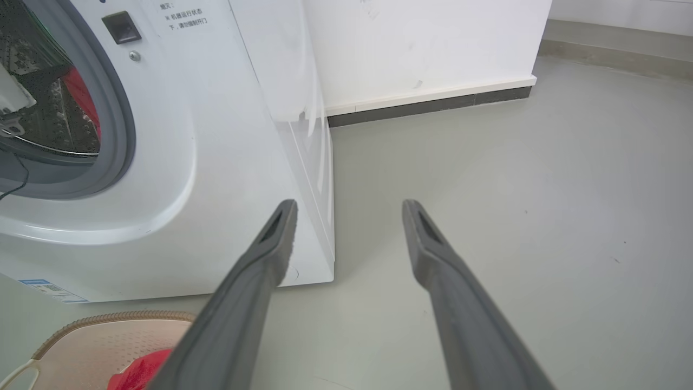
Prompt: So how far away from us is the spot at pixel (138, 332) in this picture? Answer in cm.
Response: 41.5 cm.

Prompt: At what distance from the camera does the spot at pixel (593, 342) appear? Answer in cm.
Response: 40.0 cm.

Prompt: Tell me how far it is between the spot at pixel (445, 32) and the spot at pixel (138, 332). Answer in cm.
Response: 96.5 cm.

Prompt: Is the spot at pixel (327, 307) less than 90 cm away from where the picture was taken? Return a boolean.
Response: True

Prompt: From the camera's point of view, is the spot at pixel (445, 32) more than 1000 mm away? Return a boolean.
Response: False

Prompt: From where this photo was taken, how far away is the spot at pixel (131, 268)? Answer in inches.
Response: 17.6 in.

